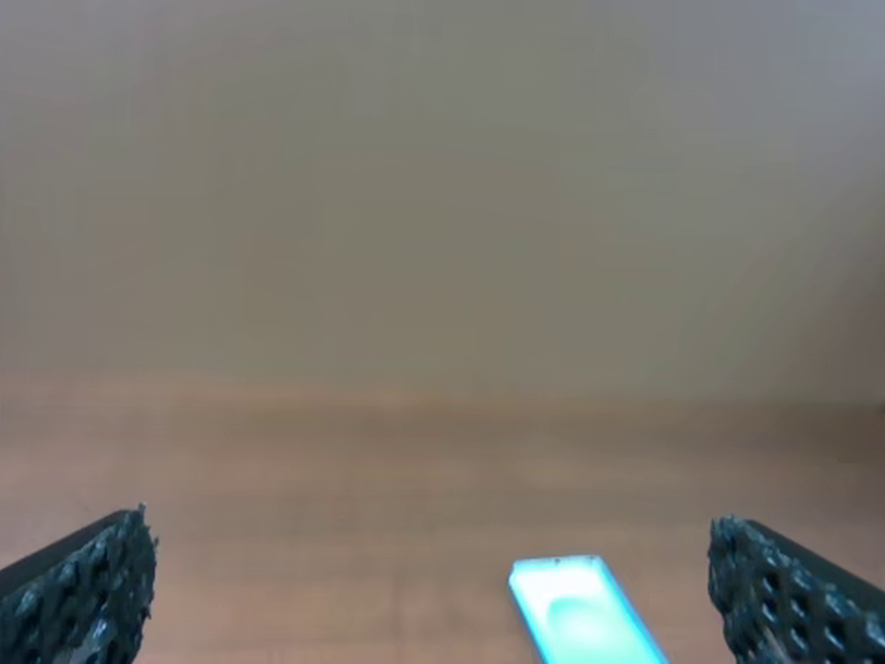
(1) Compute the lateral displacement of the phone at (x=587, y=628) from the center of the fingertips. Answer in centimetres. Roughly is fine.
Solution: Right 9 cm.
(2) Per the end effector's camera, does it need to go up or down to point at the phone at (x=587, y=628)?
Solution: Down.
(3) What's the z-distance of the phone at (x=587, y=628) from the camera? Answer in centimetres. Roughly is fine.
Solution: 37 cm.
